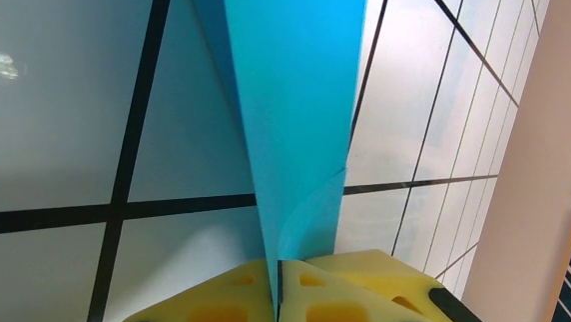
To get my fingers lined up with the paper seen at x=293, y=53, which way and how far do I move sideways (m)? Return JSON. Positive means right.
Answer:
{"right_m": 0.005}
Up or down, in the image from the gripper's camera, to point the fingers at the paper seen at x=293, y=53? Return JSON.
Answer:
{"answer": "up"}
how far forward must the claw go to be level with the paper seen at x=293, y=53
In m, please. Return JSON.
Answer:
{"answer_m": 0.041}
